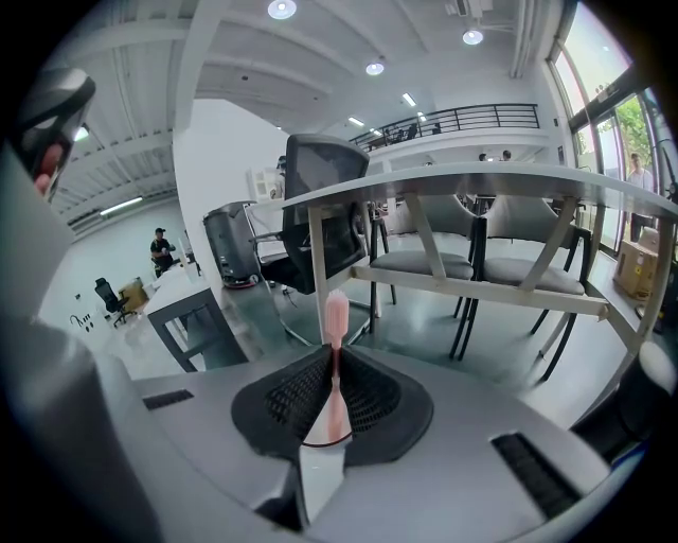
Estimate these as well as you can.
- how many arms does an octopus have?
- Eight
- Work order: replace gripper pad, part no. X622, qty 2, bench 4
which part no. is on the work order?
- X622
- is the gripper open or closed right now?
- It looks closed, or nearly so, with the tips together around a slim object.
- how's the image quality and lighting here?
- Bright, fairly sharp, strong fisheye distortion with dark corners
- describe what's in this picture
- A wide fisheye view of a bright, white-walled workspace with tables, chairs, a few people in the background and a gripper in the foreground.
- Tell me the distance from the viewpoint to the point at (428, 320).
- I'd say 33.5 inches.
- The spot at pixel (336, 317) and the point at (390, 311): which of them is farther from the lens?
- The point at (390, 311) is farther.
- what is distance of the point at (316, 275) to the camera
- 20.9 inches or so.
